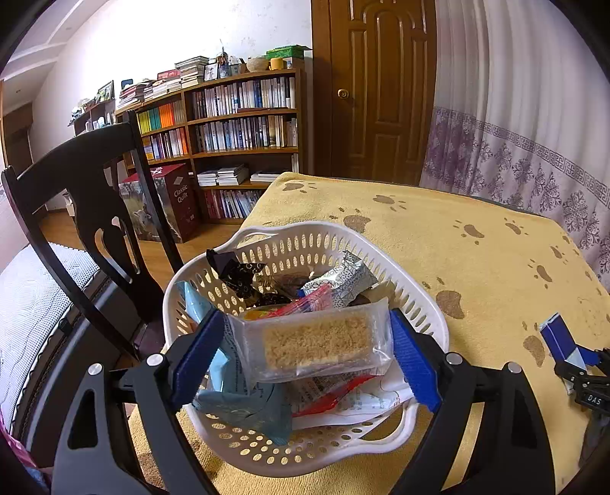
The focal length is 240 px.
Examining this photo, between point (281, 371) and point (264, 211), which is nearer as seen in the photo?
point (281, 371)

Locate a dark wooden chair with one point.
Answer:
(99,213)

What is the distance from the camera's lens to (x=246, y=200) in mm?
1678

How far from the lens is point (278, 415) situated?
10.5 centimetres

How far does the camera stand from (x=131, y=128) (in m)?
0.429

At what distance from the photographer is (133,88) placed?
113.6 centimetres

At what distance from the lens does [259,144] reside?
1434mm

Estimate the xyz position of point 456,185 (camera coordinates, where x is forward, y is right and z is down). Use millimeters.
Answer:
(1130, 900, -377)

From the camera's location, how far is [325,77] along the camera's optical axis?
1.237 meters

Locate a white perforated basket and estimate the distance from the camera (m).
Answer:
(305, 230), 0.208 m

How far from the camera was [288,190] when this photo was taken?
15.86 inches

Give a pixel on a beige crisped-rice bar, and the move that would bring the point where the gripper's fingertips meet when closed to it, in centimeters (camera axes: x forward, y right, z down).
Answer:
[317, 343], offset (-2.8, 0.7, 0.8)

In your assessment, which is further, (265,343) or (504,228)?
(504,228)

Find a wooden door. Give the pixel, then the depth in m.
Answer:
(381, 88), 1.216 m

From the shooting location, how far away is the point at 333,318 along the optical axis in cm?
10.8

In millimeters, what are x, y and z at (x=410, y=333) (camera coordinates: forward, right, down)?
(85, 45, 35)

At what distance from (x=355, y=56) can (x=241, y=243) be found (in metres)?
1.601

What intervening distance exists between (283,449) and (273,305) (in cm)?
10.3

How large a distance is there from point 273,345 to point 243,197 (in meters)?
1.679

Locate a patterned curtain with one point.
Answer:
(534, 133)

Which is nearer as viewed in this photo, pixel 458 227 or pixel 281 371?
pixel 281 371

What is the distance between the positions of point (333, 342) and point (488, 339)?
0.209m
